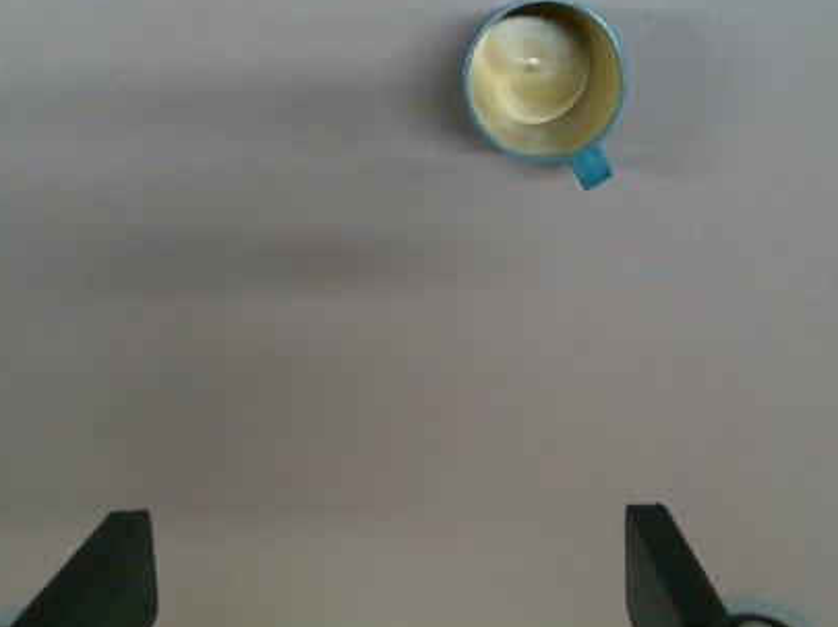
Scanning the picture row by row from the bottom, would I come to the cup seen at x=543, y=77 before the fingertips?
No.
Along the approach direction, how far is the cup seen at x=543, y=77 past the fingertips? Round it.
About 35 cm.
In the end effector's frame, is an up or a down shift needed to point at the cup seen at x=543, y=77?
Up.
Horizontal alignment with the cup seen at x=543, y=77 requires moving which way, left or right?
Right.
